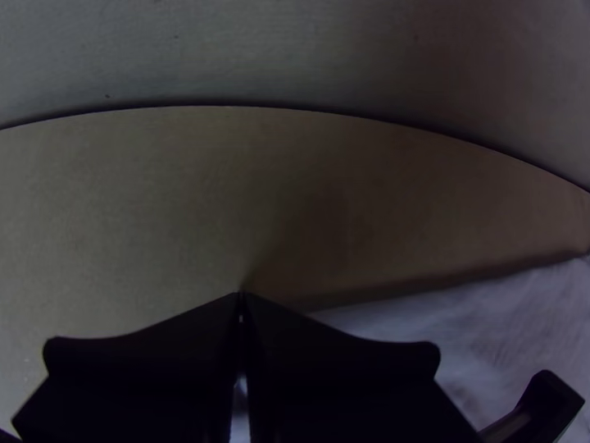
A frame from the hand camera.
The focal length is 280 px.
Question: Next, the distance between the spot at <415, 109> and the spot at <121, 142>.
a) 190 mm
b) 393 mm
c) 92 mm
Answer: a

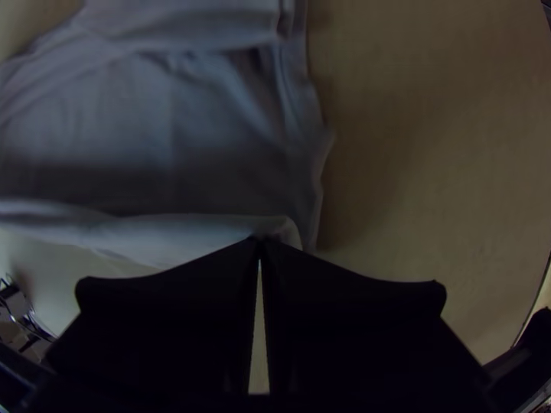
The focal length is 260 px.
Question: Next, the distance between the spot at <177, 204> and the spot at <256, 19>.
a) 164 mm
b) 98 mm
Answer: a

